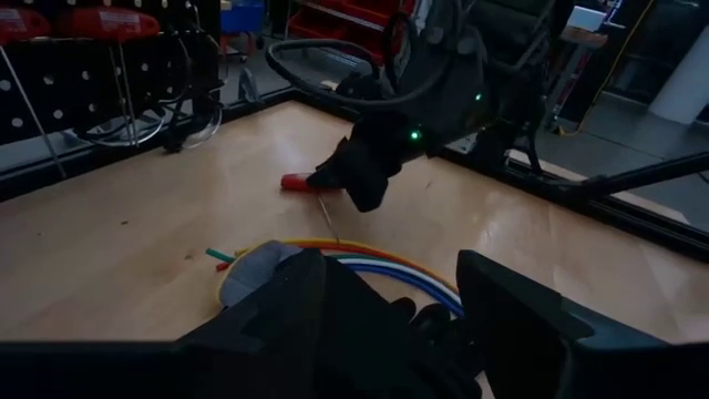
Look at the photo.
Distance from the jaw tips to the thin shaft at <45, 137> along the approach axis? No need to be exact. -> ~0.23 m.
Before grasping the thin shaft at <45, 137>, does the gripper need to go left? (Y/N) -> Y.
